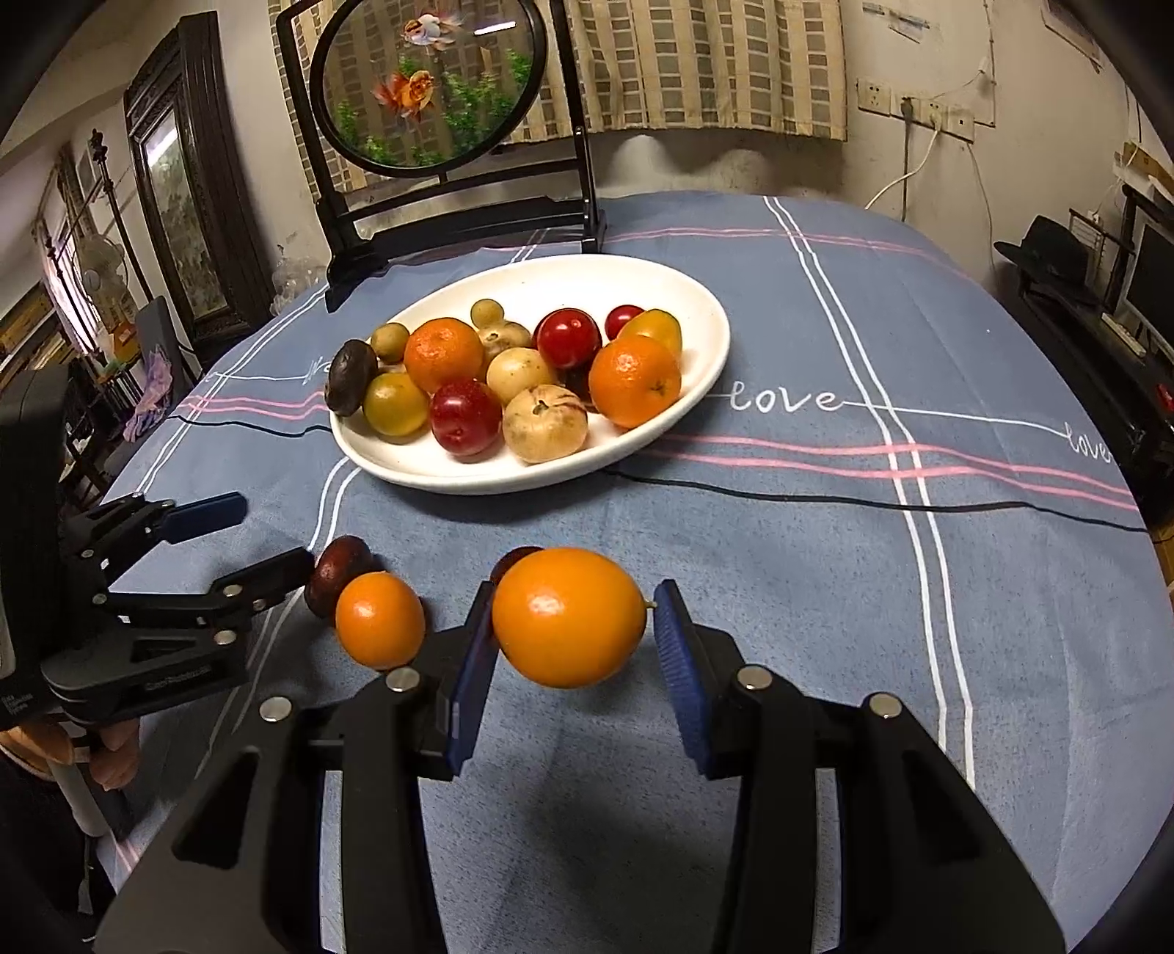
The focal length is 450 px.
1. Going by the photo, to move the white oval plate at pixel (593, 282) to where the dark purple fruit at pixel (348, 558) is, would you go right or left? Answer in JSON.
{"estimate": "left"}
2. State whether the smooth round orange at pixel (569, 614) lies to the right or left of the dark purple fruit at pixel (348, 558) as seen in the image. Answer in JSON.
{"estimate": "right"}
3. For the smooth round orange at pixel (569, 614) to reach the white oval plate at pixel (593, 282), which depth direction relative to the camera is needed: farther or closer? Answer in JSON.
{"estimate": "farther"}
